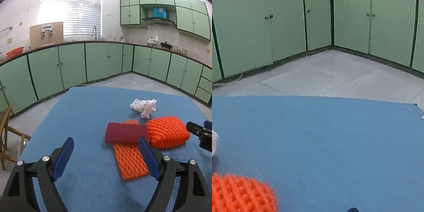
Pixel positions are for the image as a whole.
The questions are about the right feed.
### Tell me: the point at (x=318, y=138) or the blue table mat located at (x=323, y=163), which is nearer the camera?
the blue table mat located at (x=323, y=163)

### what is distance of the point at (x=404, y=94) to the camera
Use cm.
about 155.3 centimeters

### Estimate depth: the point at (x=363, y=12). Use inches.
about 80.1 inches

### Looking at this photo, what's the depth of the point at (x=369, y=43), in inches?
about 84.4 inches

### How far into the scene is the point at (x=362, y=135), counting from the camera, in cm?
about 26.2 centimeters

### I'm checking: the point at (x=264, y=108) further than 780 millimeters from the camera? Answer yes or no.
no

